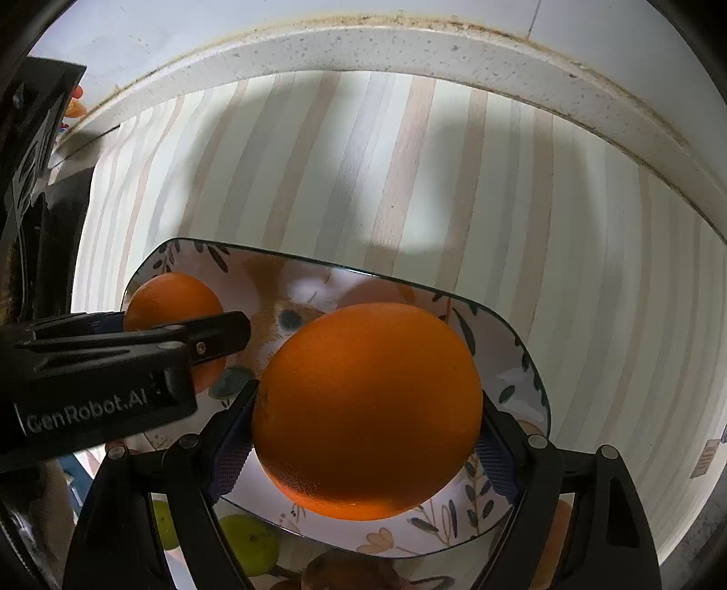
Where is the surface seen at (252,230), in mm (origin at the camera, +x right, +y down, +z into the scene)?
(-66, -48, 157)

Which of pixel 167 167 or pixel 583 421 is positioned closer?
pixel 583 421

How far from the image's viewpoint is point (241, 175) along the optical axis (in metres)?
0.158

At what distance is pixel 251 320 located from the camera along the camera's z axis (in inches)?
5.84

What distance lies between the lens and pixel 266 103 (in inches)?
6.06

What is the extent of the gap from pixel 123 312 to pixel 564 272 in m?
0.259

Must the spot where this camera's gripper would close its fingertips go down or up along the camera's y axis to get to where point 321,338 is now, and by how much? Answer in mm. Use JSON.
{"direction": "up", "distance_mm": 27}

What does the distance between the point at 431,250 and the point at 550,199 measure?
8.0cm

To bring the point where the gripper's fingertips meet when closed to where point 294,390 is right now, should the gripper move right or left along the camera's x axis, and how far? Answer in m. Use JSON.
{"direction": "left", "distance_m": 0.021}

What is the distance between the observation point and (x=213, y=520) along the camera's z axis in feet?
0.145

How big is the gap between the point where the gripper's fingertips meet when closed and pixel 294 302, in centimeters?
5.4

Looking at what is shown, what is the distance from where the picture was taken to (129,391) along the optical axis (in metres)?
0.054

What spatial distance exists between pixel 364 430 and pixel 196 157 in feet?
0.712

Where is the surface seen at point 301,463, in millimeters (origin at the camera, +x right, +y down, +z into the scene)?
(-18, 48, 76)

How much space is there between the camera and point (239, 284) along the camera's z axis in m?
0.143

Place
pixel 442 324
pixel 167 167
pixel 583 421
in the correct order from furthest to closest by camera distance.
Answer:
1. pixel 167 167
2. pixel 583 421
3. pixel 442 324

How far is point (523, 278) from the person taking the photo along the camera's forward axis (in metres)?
0.129

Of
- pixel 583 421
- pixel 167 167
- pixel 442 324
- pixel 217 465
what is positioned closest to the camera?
pixel 217 465

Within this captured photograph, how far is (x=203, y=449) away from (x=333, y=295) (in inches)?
3.37

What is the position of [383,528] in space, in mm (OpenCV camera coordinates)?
(14, 130, 129)

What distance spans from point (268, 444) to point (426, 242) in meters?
0.117

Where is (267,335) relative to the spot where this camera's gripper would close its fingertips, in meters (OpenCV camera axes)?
(-0.052, -0.022, 0.018)

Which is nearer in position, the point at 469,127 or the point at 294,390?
the point at 294,390

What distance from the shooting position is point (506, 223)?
0.130 meters

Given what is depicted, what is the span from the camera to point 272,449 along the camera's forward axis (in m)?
0.081

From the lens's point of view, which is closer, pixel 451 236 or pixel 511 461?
pixel 511 461

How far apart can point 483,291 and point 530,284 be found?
1.09 inches
